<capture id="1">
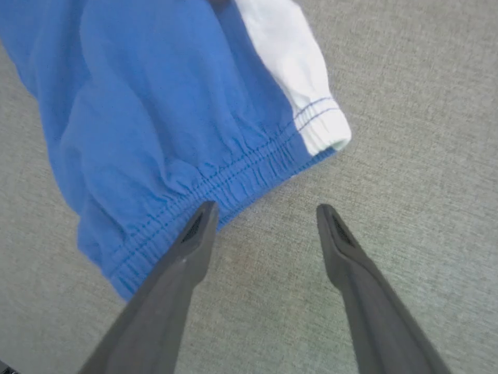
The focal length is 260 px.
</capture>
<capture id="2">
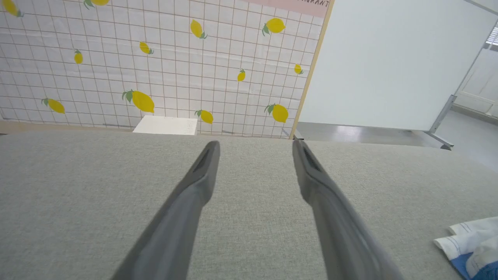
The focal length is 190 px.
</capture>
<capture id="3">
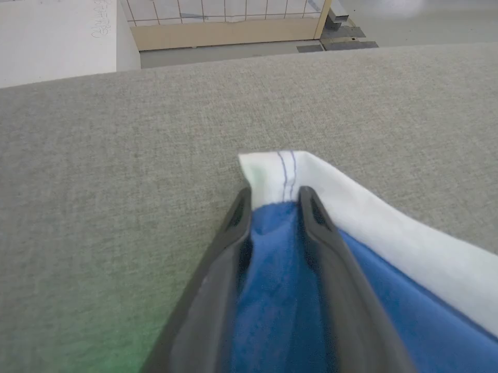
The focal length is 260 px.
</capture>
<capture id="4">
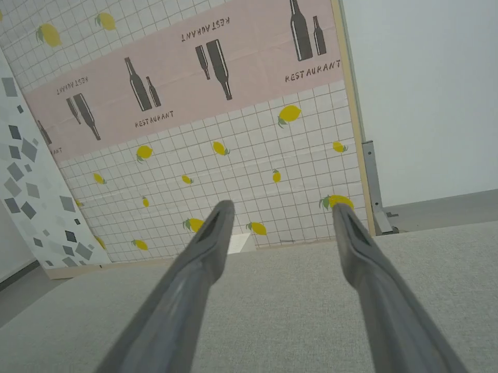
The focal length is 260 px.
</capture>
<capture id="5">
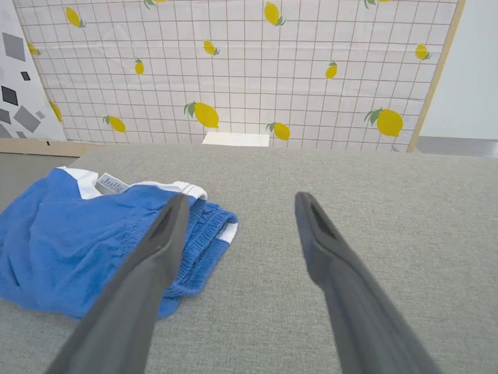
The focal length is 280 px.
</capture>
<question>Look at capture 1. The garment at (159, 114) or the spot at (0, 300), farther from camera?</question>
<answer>the spot at (0, 300)</answer>
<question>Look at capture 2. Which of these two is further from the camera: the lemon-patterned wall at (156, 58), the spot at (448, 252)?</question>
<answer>the lemon-patterned wall at (156, 58)</answer>
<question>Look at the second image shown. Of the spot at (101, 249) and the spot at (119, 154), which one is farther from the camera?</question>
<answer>the spot at (119, 154)</answer>
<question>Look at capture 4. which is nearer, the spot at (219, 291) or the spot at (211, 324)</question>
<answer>the spot at (211, 324)</answer>
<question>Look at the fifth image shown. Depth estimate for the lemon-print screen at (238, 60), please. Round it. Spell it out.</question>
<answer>eighty-three centimetres</answer>
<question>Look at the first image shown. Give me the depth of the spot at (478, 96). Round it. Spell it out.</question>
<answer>eleven centimetres</answer>
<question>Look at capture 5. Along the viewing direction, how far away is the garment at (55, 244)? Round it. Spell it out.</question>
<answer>twenty-two centimetres</answer>
